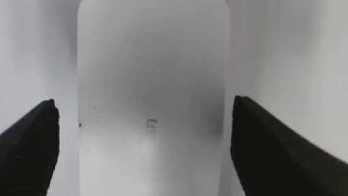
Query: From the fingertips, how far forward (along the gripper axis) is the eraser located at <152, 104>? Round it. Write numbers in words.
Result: One centimetre.
